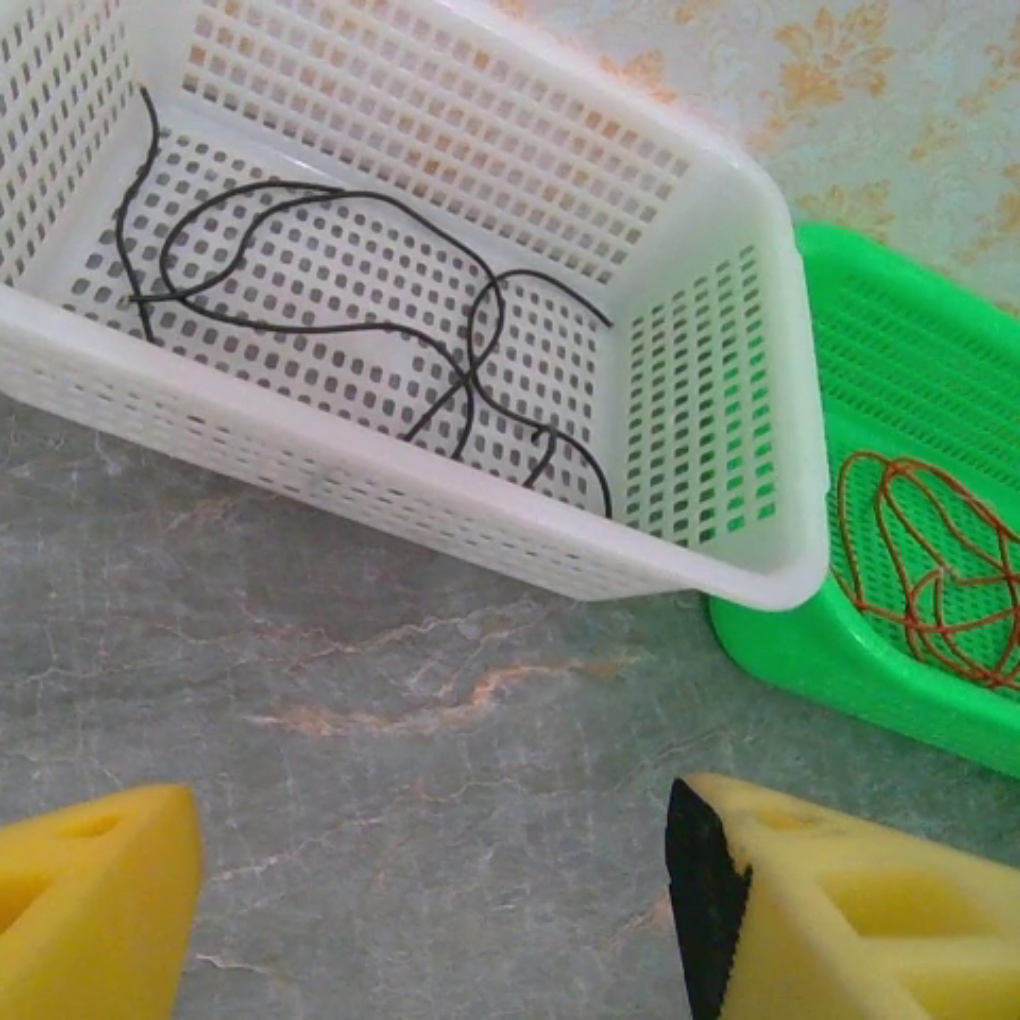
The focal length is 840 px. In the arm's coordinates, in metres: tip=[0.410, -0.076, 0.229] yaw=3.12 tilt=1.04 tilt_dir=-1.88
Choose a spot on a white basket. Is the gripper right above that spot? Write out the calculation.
White basket: at (302, 436)
Spot straight below the gripper: (142, 931)
Gap right in the picture ≈ 0.010 m
Gap up in the picture ≈ 0.125 m
Picture right, in the arm's axes = (cos(yaw), sin(yaw)) = (cos(3.12), sin(3.12)) = (-1.000, 0.022)
Picture up, in the arm's axes = (-sin(yaw), cos(yaw)) = (-0.022, -1.000)
Move = gap right × picture right + gap up × picture up = 0.010 × (-1.000, 0.022) + 0.125 × (-0.022, -1.000) = (-0.013, -0.125) m
New position = tip + move = (0.410, -0.076) + (-0.013, -0.125) = (0.397, -0.201) m
Length of the move = √((-0.013)² + (-0.125)²) = 0.126 m
Lined up (within 0.02 m)? 0.126 ≥ 0.02, so no
